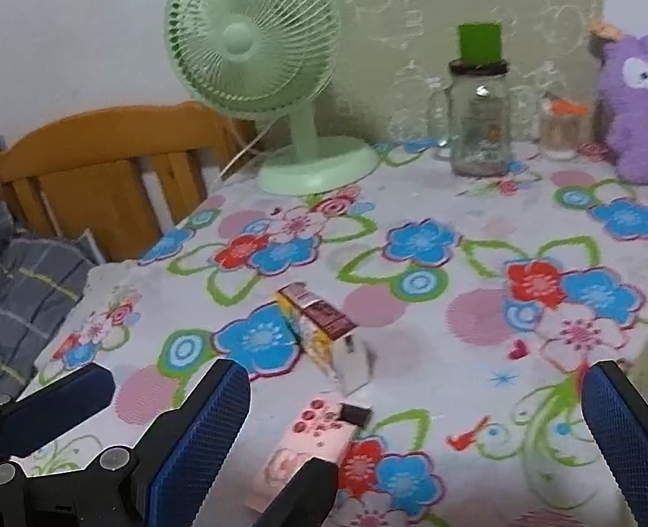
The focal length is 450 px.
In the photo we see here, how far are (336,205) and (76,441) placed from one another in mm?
373

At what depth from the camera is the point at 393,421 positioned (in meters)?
0.258

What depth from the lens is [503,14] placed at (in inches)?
19.97

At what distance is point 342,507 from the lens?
217 mm

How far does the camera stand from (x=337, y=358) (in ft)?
0.864

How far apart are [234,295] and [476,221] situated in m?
0.247

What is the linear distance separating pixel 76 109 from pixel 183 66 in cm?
53.8

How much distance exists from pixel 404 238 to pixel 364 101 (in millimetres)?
317

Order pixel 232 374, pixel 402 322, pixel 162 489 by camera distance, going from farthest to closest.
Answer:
pixel 402 322 > pixel 232 374 > pixel 162 489

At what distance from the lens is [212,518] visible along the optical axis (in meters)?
0.223

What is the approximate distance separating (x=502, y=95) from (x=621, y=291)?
0.272m

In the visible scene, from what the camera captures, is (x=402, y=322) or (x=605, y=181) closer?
(x=402, y=322)

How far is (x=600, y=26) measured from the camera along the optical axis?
1.478 feet

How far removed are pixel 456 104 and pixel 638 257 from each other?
0.267 metres

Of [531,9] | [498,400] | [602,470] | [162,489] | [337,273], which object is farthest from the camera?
[531,9]

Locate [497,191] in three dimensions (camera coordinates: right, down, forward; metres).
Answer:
(0.195, -0.082, 0.472)

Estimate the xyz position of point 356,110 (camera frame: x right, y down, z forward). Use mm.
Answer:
(45, -237, 663)

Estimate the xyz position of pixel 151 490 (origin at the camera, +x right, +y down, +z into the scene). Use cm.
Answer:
(-3.4, 4.2, 7.2)

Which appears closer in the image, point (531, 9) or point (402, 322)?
point (402, 322)

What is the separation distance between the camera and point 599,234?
36.4 cm

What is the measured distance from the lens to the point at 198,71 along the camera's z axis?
18.39 inches

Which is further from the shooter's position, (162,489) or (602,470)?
(602,470)

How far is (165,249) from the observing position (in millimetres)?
507
